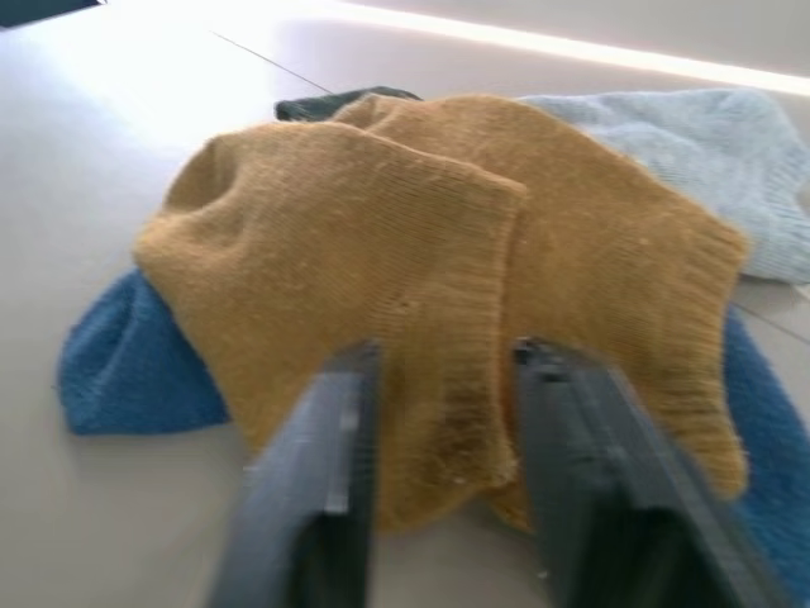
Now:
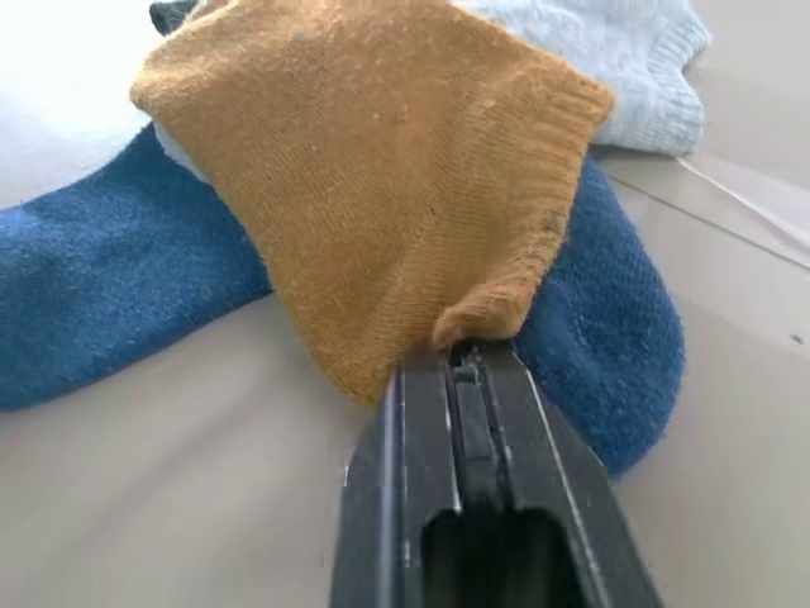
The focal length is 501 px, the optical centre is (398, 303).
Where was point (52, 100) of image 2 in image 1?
hidden
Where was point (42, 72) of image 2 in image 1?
[169, 149]
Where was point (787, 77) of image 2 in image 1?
out of view
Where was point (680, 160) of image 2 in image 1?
[796, 286]
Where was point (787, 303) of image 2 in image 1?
out of view
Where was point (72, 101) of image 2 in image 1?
hidden
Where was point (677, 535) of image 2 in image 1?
out of view
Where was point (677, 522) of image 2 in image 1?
out of view
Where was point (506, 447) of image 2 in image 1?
on the gripper
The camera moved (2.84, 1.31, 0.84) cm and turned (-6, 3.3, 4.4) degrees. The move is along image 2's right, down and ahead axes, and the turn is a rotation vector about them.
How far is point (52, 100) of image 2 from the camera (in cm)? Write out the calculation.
Match in image 1: hidden, so can't triangulate
Estimated depth ≈ 22.0 cm
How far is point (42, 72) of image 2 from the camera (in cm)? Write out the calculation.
Match in image 1: (169, 149)
Lens distortion: small
Corrected for the turn = (169, 149) rotated by (6, -3.3, -4.4) degrees = (109, 105)
Disparity in x = 109 - 42 = 67 px
Pixels from centre = 109 - 398 = -289 px
Depth = (focal length × move right - pixels from centre × move ahead) / disparity = (501 × 2.84 - (-289) × 0.84) / 67 = (1422.84 - (-242.76)) / 67 = 1665.6 / 67 = 24.9 cm
